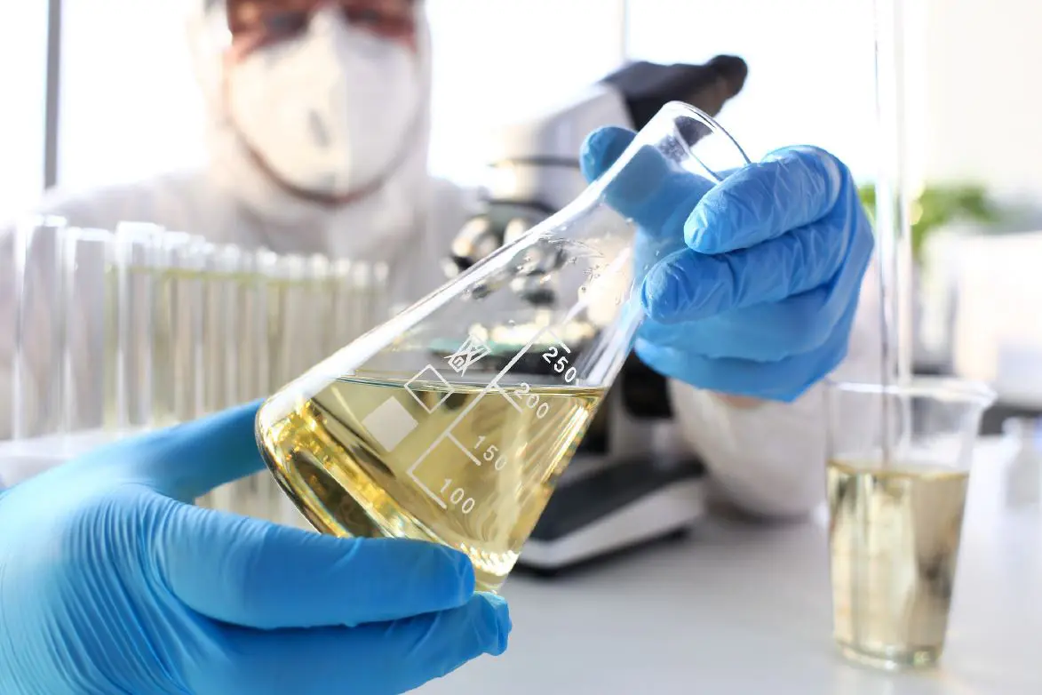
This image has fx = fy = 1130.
The glass beaker at x=487, y=370 has a depth from the camera of 11 inches.
The depth of the blue nitrile glove at x=742, y=265 is 13 inches.
Of the two, the test tube at x=37, y=326 and the white face mask at x=327, y=105, the farther is the white face mask.
In this image, the depth of the spot at pixel x=163, y=259 is roughly 19 inches.
The distance separating the glass beaker at x=487, y=370 and the blue nitrile glove at x=742, y=265 is roughly 4 inches.
The white face mask at x=327, y=105 lies at a distance from the test tube at x=37, y=326 of about 11 inches.
